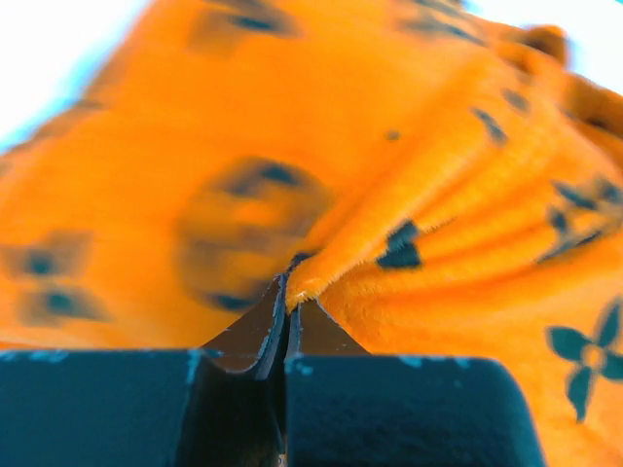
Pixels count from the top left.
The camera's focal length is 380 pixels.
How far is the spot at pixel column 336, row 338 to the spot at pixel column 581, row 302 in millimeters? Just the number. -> 158
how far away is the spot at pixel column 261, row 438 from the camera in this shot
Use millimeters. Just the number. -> 64
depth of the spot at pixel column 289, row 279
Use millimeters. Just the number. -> 134
